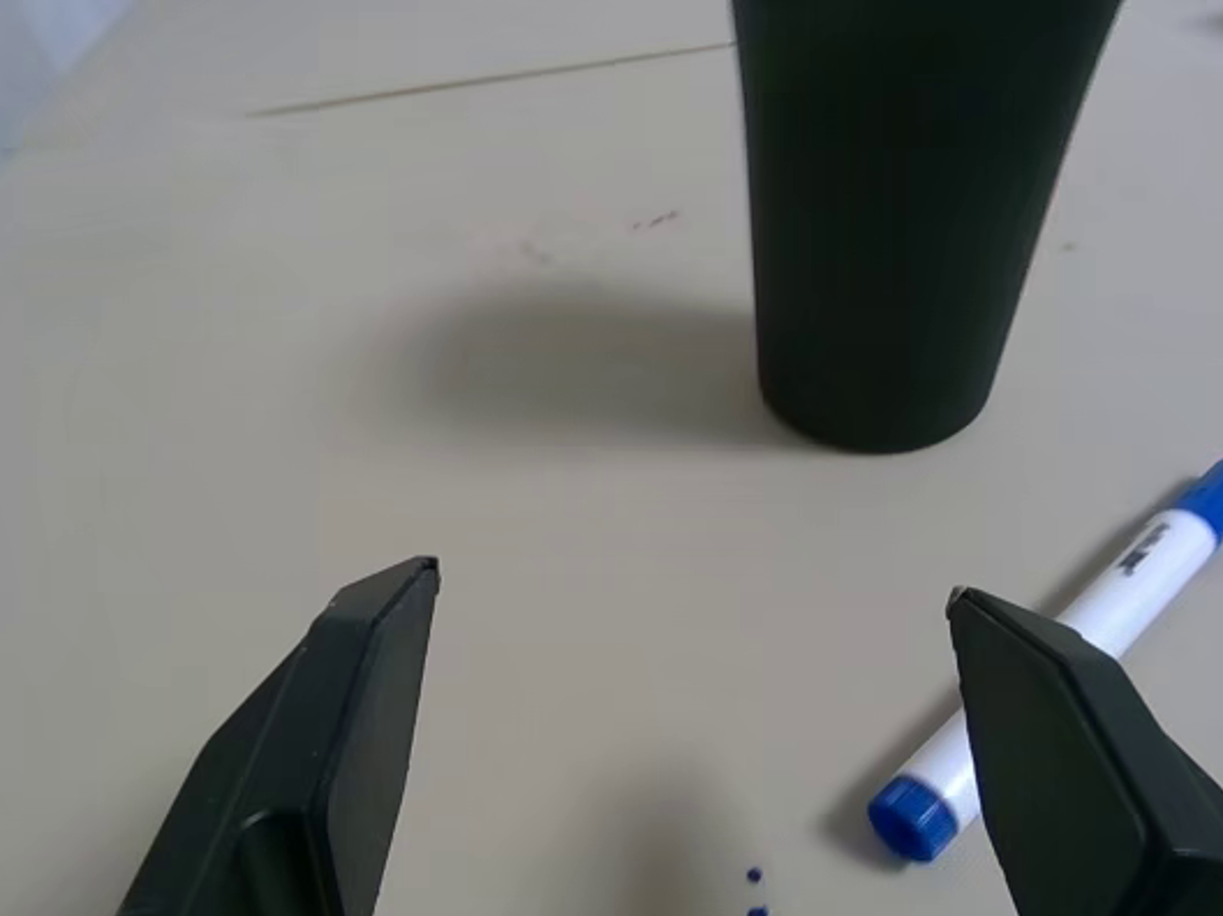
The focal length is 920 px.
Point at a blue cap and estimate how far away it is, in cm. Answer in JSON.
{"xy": [916, 822], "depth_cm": 15.4}
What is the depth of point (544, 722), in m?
0.190
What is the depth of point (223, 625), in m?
0.224
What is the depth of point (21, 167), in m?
0.441
